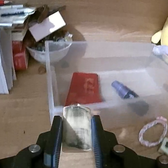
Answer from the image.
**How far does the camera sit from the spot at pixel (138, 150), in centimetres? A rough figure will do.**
21 cm

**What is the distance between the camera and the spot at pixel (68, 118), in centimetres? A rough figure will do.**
12 cm

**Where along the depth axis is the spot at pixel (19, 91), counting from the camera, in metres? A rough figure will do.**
0.27 m

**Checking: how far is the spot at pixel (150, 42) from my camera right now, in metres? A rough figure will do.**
0.46 m

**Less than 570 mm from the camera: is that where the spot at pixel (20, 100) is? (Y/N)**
Y

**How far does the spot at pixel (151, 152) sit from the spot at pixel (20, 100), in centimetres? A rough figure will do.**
25 cm

